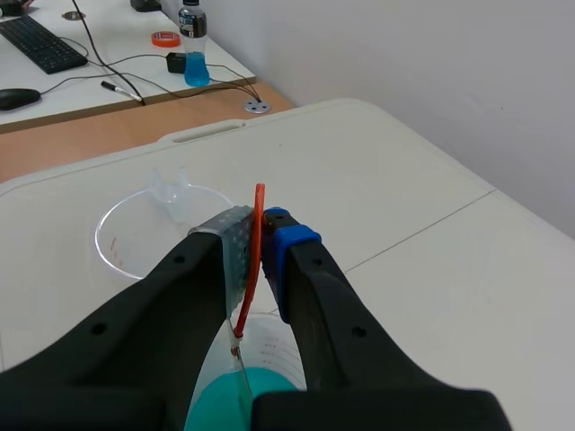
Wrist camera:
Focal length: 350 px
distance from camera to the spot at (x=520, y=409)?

About 0.259 m

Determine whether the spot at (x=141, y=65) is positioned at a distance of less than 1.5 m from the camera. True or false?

True

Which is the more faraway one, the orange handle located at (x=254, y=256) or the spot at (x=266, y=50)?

The spot at (x=266, y=50)

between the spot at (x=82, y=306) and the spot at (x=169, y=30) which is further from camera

The spot at (x=169, y=30)

